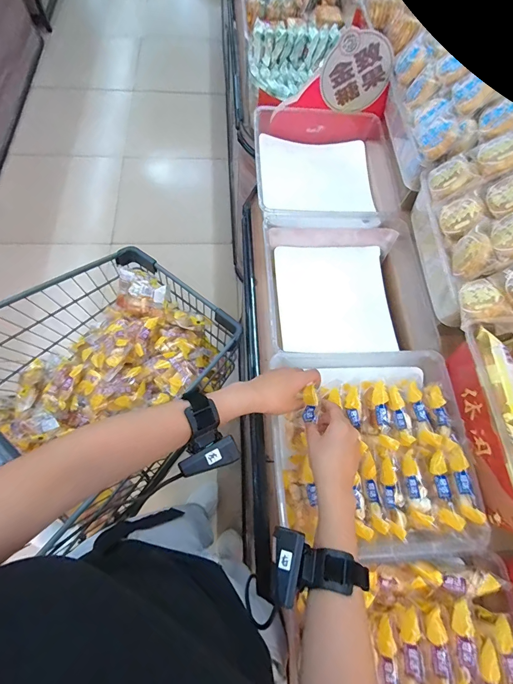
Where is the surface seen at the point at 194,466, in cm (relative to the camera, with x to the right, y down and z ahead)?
(-7.1, 14.3, 39.6)

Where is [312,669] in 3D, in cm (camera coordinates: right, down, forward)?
(4.9, 29.1, 30.5)

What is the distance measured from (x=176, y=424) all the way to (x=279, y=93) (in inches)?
34.63

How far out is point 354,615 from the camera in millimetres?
325

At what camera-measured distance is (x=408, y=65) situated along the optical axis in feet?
2.33

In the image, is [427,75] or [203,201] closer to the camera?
[427,75]

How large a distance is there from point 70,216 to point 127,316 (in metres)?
1.33

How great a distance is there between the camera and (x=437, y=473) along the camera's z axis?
50.6cm

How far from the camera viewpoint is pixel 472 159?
57.7 cm

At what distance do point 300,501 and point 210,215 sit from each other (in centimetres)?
174.8

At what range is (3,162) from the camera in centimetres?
184.9

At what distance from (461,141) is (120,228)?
5.384 ft

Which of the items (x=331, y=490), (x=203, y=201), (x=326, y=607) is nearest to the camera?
(x=326, y=607)

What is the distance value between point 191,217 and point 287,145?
118.8 cm

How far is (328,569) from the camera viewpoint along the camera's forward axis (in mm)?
348

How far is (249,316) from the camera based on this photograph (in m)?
0.77

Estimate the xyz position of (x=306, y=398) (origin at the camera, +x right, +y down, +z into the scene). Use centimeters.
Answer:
(7.6, 8.6, 52.3)

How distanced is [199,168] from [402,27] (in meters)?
1.36

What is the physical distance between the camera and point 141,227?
1.84 m

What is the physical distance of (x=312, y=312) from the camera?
1317mm

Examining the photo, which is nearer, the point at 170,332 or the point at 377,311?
the point at 170,332

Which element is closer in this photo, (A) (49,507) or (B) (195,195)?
(A) (49,507)

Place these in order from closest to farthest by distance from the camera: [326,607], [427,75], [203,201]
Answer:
[326,607], [427,75], [203,201]
